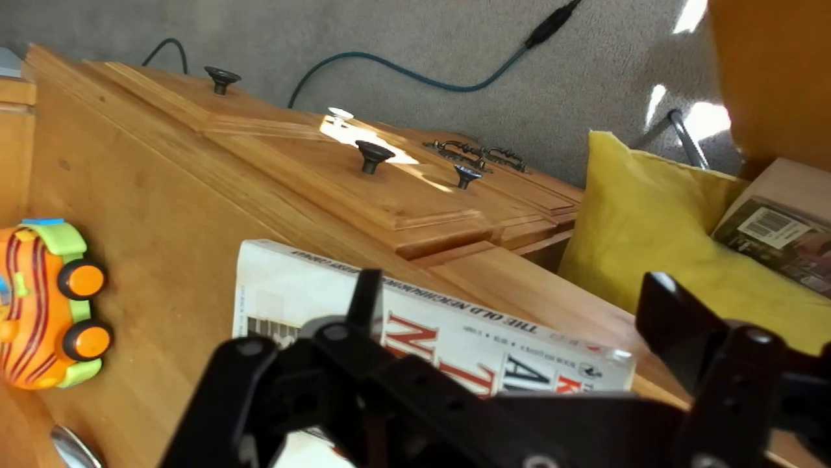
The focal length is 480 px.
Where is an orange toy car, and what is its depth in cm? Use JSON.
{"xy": [39, 306], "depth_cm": 32.1}
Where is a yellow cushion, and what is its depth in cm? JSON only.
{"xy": [655, 227], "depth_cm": 38.6}
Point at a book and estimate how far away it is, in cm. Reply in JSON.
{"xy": [441, 324], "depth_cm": 17.2}
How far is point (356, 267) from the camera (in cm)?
21.1
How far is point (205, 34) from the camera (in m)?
1.500
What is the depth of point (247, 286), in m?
0.229
